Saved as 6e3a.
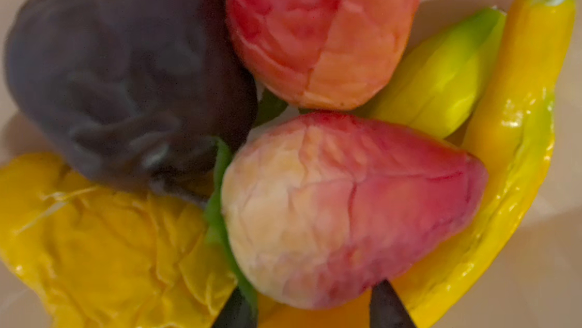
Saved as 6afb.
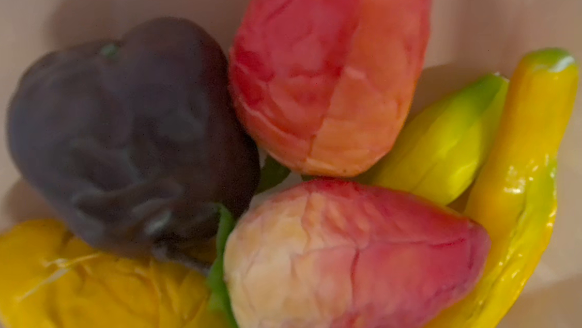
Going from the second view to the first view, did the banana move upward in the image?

yes

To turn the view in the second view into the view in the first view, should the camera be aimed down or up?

down

